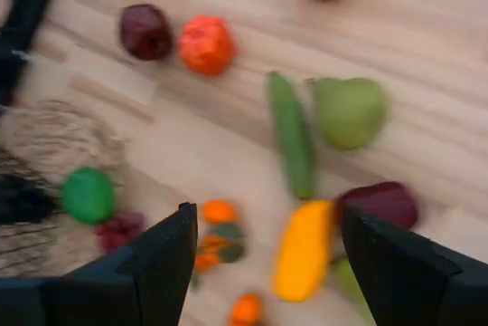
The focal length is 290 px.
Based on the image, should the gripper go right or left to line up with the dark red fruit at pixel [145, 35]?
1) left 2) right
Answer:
1)
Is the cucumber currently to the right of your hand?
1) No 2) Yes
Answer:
2)
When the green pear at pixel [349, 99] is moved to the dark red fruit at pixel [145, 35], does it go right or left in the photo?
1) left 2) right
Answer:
1)
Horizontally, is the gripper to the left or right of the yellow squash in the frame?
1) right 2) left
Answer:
2)
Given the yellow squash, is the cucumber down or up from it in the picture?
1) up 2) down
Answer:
1)
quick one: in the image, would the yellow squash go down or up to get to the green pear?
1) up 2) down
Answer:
1)
